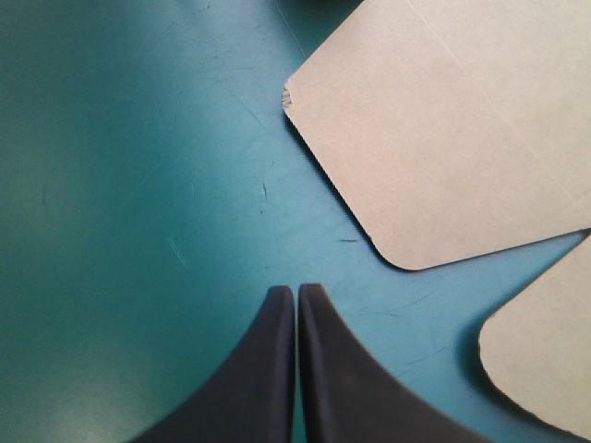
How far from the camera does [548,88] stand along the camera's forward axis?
0.234 meters

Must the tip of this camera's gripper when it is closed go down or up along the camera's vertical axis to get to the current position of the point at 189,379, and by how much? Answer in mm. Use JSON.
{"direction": "down", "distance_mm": 45}

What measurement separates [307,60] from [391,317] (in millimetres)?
135

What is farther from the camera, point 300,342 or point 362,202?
point 362,202

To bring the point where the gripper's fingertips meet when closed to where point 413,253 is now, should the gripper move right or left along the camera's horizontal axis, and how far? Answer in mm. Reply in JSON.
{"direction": "right", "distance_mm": 54}

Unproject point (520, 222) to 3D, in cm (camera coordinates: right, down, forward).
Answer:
(10.6, 1.1, 21.4)

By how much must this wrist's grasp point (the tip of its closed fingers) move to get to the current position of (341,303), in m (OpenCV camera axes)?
(0.020, 0.015, 0.084)

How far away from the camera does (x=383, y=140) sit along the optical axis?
22.6 cm

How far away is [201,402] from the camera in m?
0.068

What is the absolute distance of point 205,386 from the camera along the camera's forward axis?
0.243ft

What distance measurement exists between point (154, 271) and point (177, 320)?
25 mm

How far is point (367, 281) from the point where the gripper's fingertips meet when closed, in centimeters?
9.2

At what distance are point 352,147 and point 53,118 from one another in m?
0.150

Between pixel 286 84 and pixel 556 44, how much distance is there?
0.470 feet

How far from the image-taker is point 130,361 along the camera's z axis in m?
0.197

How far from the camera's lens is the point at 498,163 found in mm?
222

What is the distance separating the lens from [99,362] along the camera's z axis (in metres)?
0.197

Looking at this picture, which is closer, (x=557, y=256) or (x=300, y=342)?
(x=300, y=342)

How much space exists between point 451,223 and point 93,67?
0.196 metres

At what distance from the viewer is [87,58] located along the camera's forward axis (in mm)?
241

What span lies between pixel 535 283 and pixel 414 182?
69 mm

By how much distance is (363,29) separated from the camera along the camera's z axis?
24.5cm

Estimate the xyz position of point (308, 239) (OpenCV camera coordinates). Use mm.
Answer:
(8, 19, 212)

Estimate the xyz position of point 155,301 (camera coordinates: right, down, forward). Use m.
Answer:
(-0.061, 0.046, 0.204)
